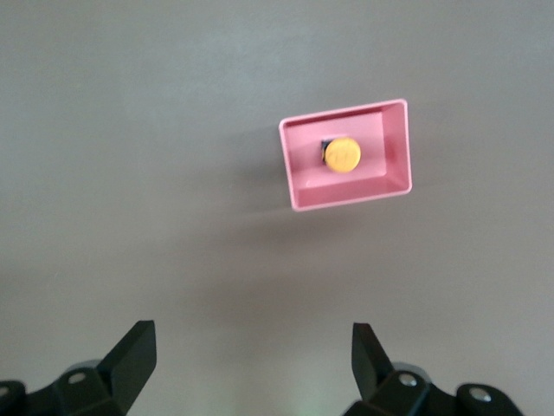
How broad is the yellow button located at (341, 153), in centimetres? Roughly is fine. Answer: About 4 centimetres.
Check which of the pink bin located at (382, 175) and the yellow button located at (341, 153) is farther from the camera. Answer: I'd go with the pink bin.
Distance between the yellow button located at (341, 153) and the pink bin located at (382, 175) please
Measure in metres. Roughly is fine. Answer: Roughly 0.12 metres.
